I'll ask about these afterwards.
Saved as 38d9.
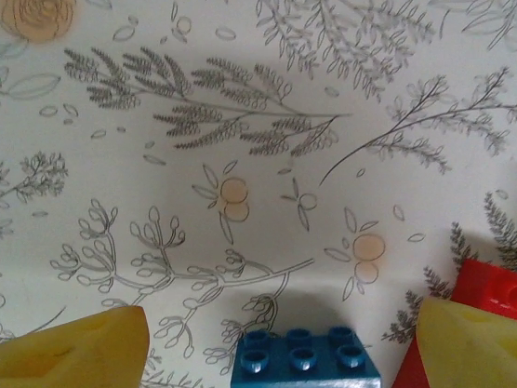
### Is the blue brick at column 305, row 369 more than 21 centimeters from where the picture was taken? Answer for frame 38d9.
no

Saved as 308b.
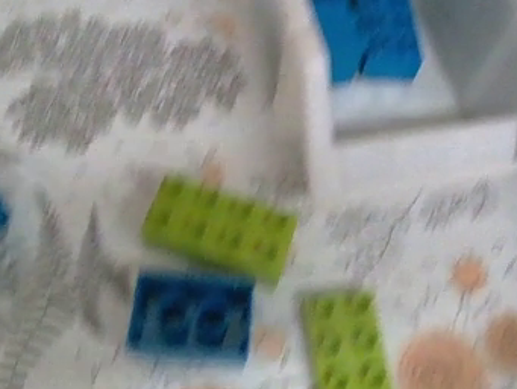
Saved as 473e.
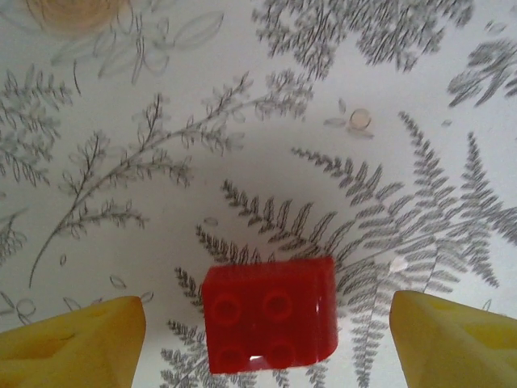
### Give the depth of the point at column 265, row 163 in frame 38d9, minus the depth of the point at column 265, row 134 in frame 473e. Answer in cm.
2.5 centimeters

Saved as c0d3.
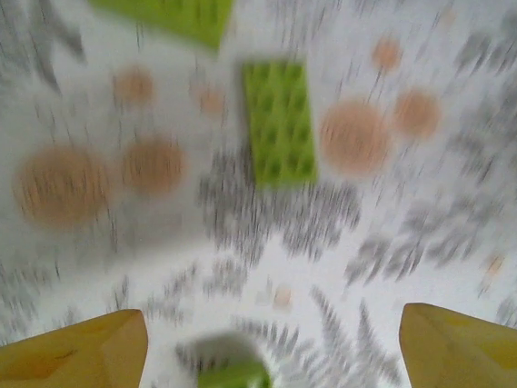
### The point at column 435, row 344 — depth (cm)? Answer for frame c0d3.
about 7.5 centimeters

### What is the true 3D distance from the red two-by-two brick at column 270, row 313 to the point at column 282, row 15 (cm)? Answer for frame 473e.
about 10.4 centimeters

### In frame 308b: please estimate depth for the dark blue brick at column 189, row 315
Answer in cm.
about 24.2 centimeters

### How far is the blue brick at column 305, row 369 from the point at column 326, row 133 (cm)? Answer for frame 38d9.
about 8.5 centimeters

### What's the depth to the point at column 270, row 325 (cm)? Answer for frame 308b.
about 26.1 centimeters

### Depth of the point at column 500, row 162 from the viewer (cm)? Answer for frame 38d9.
about 14.0 centimeters

